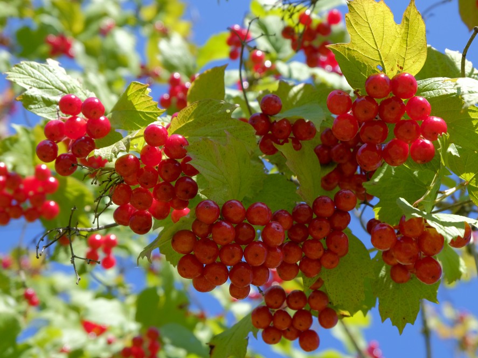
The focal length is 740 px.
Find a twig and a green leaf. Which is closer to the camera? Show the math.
Twig: at (241, 62), depth ≈ 35.5 cm
Green leaf: at (440, 220), depth ≈ 26.4 cm
Depths: 26.4 < 35.5
Closer: green leaf
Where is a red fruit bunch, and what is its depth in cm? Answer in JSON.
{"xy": [273, 249], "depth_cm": 28.7}
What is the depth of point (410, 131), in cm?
27.9
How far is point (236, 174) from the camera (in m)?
0.289
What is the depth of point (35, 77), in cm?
32.1
